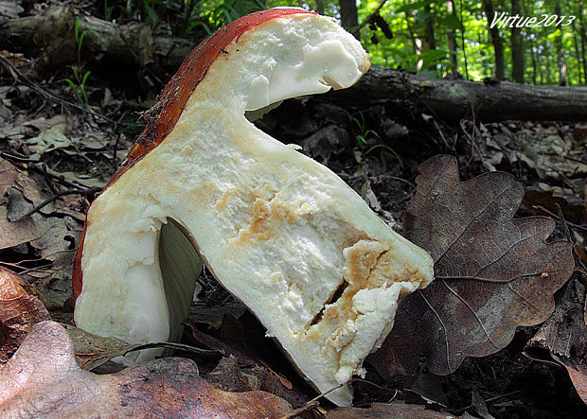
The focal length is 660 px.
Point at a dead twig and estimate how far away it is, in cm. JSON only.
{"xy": [56, 197], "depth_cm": 30.7}
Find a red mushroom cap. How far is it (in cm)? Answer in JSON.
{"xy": [180, 98], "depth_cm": 22.9}
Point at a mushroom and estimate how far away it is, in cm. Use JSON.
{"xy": [247, 209], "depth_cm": 22.4}
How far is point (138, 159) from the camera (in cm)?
22.6
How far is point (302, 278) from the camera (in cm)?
21.8
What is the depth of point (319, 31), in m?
0.234
